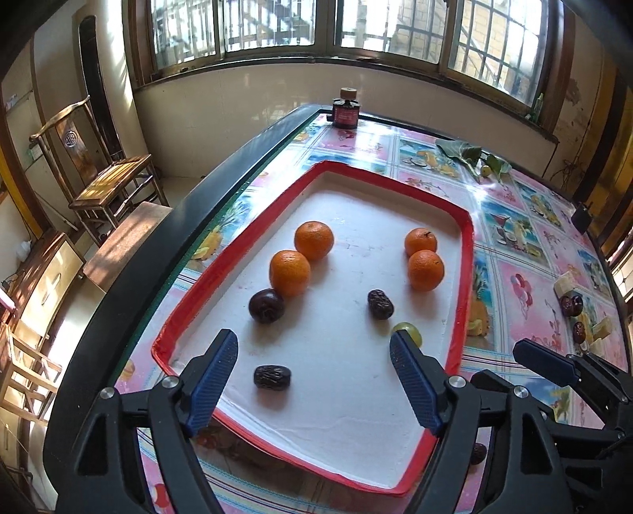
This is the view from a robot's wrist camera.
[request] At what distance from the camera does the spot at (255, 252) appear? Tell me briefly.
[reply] Roughly 8.8 inches.
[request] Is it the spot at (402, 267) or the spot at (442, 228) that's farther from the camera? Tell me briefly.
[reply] Looks like the spot at (442, 228).
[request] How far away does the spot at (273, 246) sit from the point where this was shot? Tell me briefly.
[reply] That's 9.1 inches.
